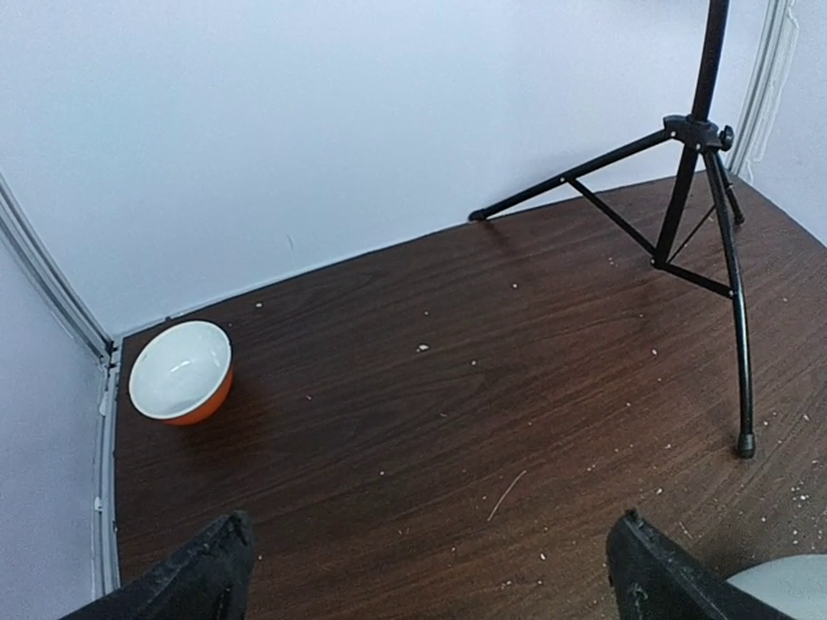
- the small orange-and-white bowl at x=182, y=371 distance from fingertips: 0.409 m
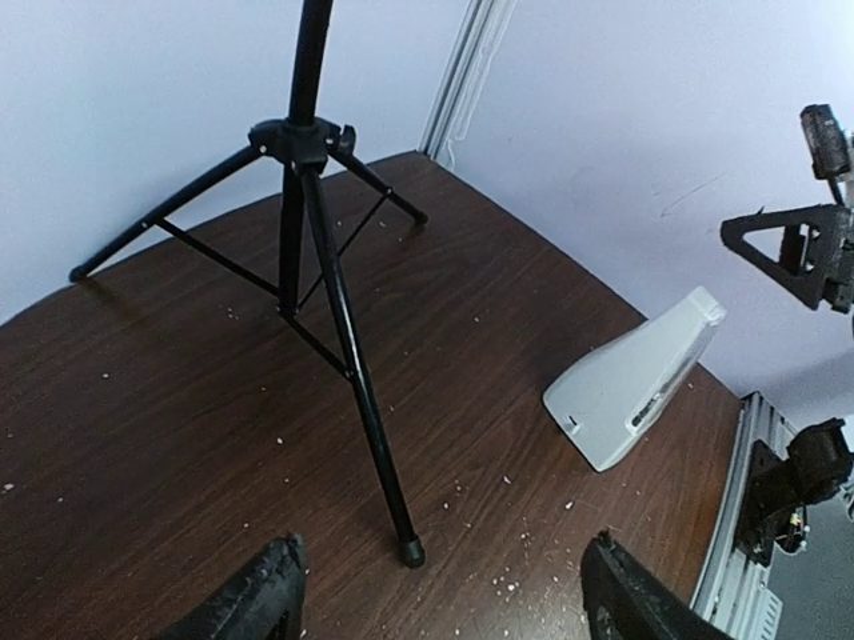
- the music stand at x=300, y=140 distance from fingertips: 0.272 m
